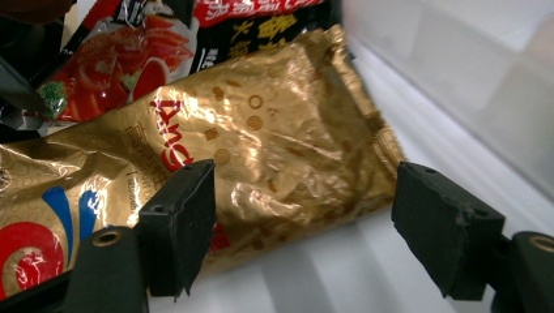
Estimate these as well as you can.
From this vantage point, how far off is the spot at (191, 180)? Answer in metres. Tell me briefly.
Its depth is about 0.077 m.
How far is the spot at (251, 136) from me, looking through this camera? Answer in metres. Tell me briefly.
0.114 m from the camera.
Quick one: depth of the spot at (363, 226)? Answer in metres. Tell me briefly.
Around 0.132 m.
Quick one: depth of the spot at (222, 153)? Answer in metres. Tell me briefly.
0.112 m, roughly.
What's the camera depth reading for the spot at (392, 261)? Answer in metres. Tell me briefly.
0.121 m, roughly.
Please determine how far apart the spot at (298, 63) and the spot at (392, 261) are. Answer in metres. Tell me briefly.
Best guess: 0.094 m.
